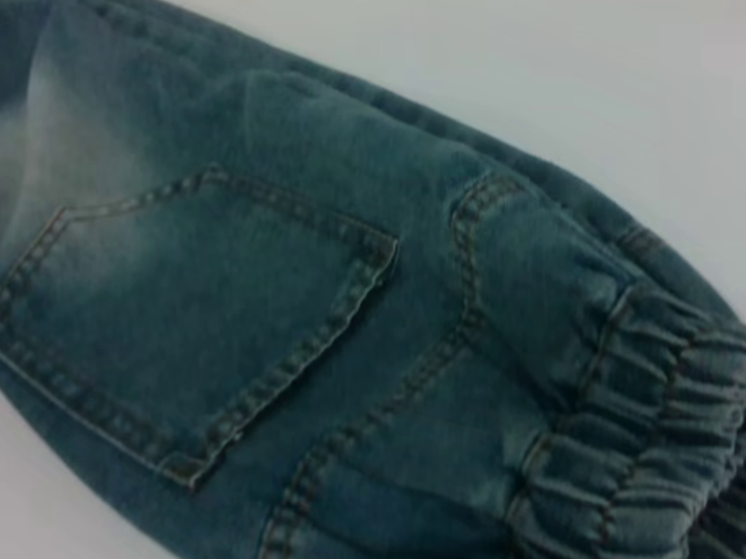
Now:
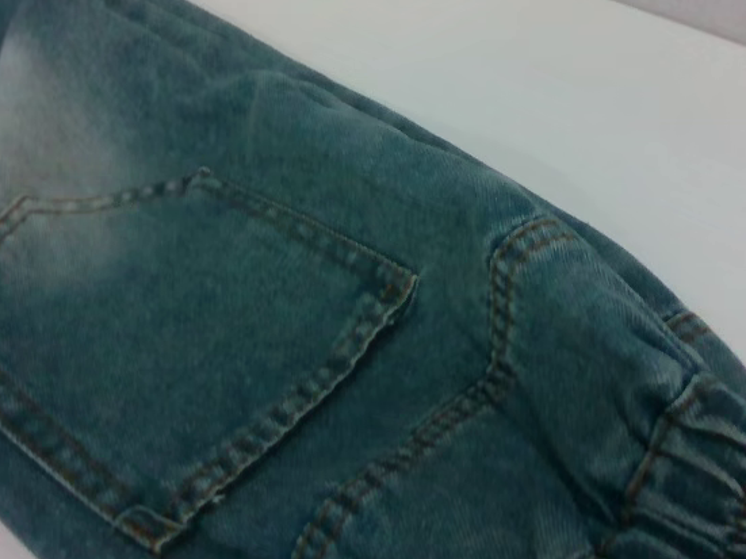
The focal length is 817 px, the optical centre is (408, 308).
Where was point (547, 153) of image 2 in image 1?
[485, 95]
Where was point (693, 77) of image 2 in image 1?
[612, 6]
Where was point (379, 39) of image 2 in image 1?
[334, 11]
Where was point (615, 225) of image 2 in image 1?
[545, 151]
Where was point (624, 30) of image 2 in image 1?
out of view
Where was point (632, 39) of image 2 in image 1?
out of view
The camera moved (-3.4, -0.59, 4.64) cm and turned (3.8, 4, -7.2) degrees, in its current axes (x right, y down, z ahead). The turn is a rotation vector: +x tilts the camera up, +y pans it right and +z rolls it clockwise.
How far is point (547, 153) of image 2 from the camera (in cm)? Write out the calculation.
Match in image 1: (485, 95)
Lens distortion: small
With the camera's turn undone = (485, 95) rotated by (-3.8, -4, 7.2) degrees = (449, 160)
Shift in x = 449 - 547 = -98 px
Pixels from centre = 449 - 408 = 41 px
Depth = (focal length × move right - pixels from centre × move ahead) / shift = (817 × (-3.4) - 41 × 4.64) / (-98) = (-2777.8 - 190.24) / (-98) = -2968.04 / (-98) = 30.3 cm
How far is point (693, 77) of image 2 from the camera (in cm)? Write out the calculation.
Match in image 1: (612, 6)
Lens distortion: small
With the camera's turn undone = (612, 6) rotated by (-3.8, -4, 7.2) degrees = (580, 94)
Shift in x = 580 - 693 = -113 px
Pixels from centre = 580 - 408 = 172 px
Depth = (focal length × move right - pixels from centre × move ahead) / shift = (817 × (-3.4) - 172 × 4.64) / (-113) = (-2777.8 - 798.08) / (-113) = -3575.88 / (-113) = 31.6 cm
